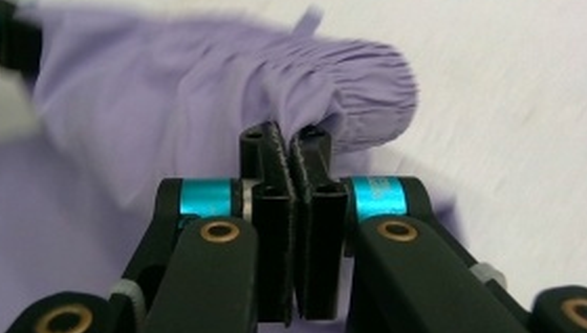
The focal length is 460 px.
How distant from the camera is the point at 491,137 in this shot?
0.205m

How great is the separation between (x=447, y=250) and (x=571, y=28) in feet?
0.739

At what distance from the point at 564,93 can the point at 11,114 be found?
0.296 m

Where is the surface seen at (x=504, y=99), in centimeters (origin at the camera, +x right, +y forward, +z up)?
(9.5, 22.0, 3.0)

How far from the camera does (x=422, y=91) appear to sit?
23.0 centimetres

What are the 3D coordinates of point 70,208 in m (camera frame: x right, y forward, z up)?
(-0.104, 0.202, -0.019)

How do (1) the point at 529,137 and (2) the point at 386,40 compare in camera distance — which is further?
(2) the point at 386,40

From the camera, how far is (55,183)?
0.214 m

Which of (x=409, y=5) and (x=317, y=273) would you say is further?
(x=409, y=5)

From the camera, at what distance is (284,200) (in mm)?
87

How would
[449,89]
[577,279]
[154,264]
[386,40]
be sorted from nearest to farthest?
[154,264]
[577,279]
[449,89]
[386,40]

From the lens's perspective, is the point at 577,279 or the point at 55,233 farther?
the point at 55,233

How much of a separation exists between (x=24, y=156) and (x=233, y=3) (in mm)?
170

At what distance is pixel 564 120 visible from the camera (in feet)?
0.679

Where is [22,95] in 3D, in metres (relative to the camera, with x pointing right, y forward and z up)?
(-0.173, 0.275, 0.046)

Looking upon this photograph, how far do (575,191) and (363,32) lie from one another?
0.140 m

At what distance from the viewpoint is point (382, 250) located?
7.3 centimetres

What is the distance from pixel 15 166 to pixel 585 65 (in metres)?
0.286

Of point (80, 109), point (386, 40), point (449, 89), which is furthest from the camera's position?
point (386, 40)

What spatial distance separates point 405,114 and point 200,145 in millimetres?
77

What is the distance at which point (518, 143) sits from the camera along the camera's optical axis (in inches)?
7.91

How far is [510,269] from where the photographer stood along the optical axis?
16.3 centimetres

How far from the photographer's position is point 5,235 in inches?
7.74
